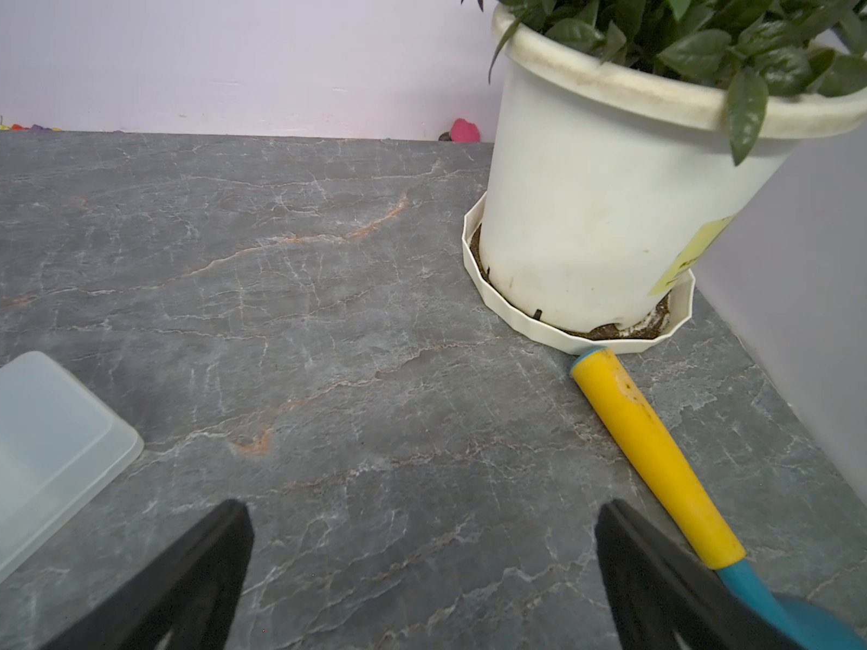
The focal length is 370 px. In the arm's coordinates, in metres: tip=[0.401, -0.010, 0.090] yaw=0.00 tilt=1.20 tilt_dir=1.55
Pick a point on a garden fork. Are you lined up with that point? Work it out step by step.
Garden fork: at (652, 462)
Going straight down, the gripper lands at: (407, 580)
Offset right in the image ≈ 0.117 m
Offset up in the image ≈ 0.045 m
Image right, in the arm's axes = (cos(yaw), sin(yaw)) = (cos(0.00), sin(0.00)) = (1.000, 0.000)
Image up, in the arm's axes = (-sin(yaw), cos(yaw)) = (0.000, 1.000)
Move = offset right · image right + offset up · image up = 0.117 · (1.000, 0.000) + 0.045 · (0.000, 1.000) = (0.117, 0.045) m
Target = tip + move = (0.401, -0.010) + (0.117, 0.045) = (0.518, 0.035) m
Distance to move = √(0.117² + 0.045²) = 0.125 m
Lined up (within 0.02 m)? 0.125 ≥ 0.02, so no
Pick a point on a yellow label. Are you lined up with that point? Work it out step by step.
Yellow label: at (697, 253)
Going straight down, the gripper lands at: (407, 580)
Offset right in the image ≈ 0.145 m
Offset up in the image ≈ 0.127 m
Image right, in the arm's axes = (cos(yaw), sin(yaw)) = (cos(0.00), sin(0.00)) = (1.000, 0.000)
Image up, in the arm's axes = (-sin(yaw), cos(yaw)) = (0.000, 1.000)
Move = offset right · image right + offset up · image up = 0.145 · (1.000, 0.000) + 0.127 · (0.000, 1.000) = (0.145, 0.127) m
Target = tip + move = (0.401, -0.010) + (0.145, 0.127) = (0.546, 0.117) m
Distance to move = √(0.145² + 0.127²) = 0.193 m
Lined up (within 0.02 m)? 0.193 ≥ 0.02, so no
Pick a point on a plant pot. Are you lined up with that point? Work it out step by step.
Plant pot: at (583, 196)
Going straight down, the gripper lands at: (407, 580)
Offset right in the image ≈ 0.076 m
Offset up in the image ≈ 0.130 m
Image right, in the arm's axes = (cos(yaw), sin(yaw)) = (cos(0.00), sin(0.00)) = (1.000, 0.000)
Image up, in the arm's axes = (-sin(yaw), cos(yaw)) = (0.000, 1.000)
Move = offset right · image right + offset up · image up = 0.076 · (1.000, 0.000) + 0.130 · (0.000, 1.000) = (0.076, 0.130) m
Target = tip + move = (0.401, -0.010) + (0.076, 0.130) = (0.477, 0.120) m
Distance to move = √(0.076² + 0.130²) = 0.151 m
Lined up (within 0.02 m)? 0.151 ≥ 0.02, so no
